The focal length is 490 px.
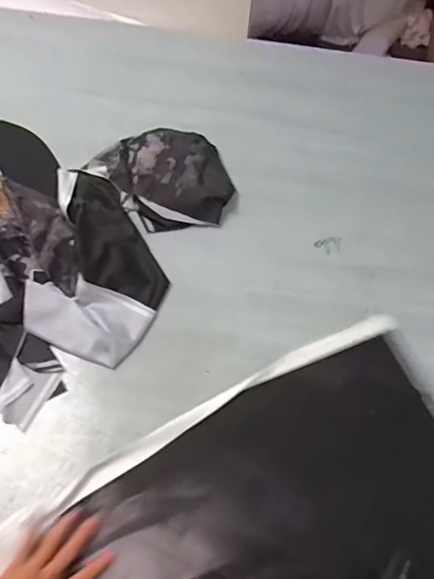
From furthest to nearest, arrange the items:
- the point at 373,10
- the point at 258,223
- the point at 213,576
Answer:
the point at 373,10 → the point at 258,223 → the point at 213,576

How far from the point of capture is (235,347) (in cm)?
74.7

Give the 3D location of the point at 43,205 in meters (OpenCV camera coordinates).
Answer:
(-0.296, -0.144, 0.840)

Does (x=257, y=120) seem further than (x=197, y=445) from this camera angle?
Yes

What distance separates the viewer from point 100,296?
0.76 metres

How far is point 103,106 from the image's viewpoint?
2.951ft

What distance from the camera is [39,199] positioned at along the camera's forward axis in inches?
33.27

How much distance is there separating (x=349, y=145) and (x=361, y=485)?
0.72 metres

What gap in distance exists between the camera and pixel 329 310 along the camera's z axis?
2.607 ft

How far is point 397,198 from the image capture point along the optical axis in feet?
3.49

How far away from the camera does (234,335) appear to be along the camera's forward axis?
29.79 inches

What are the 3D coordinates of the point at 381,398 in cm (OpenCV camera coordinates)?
(24.5, 16.2, 72.0)

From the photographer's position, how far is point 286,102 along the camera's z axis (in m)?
1.05

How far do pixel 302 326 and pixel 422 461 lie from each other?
10.16 inches

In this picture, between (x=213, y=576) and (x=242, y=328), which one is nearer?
(x=213, y=576)

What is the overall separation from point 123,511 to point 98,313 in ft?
0.94

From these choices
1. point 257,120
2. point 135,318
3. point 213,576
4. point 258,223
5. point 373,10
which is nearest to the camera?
point 213,576

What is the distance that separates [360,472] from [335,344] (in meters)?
0.19

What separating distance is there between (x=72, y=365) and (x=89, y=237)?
219 millimetres

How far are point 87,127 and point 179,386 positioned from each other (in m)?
0.51

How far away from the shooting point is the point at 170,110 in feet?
3.17

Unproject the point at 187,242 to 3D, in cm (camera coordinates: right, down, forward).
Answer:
(-5.0, -7.8, 82.8)

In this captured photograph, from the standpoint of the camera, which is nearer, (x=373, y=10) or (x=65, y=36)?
(x=65, y=36)
